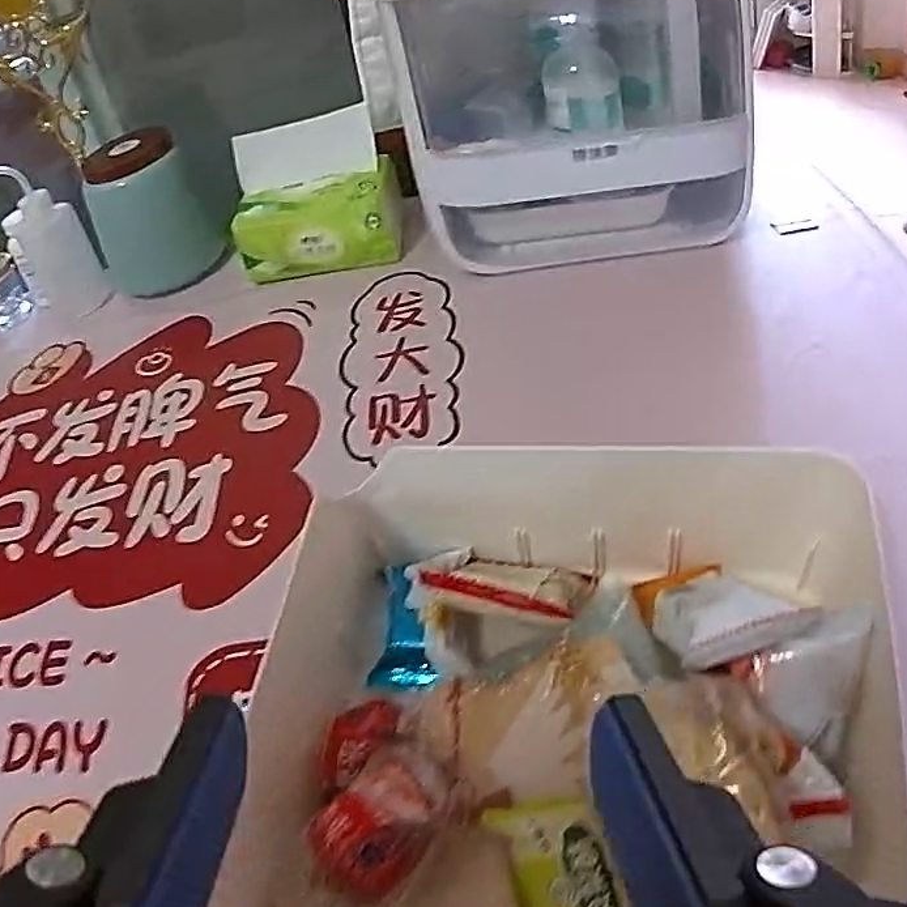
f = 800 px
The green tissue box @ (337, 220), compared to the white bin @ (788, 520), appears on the left side in the image.
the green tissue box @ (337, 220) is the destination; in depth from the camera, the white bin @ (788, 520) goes farther
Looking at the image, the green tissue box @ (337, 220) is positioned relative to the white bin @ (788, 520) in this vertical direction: up.
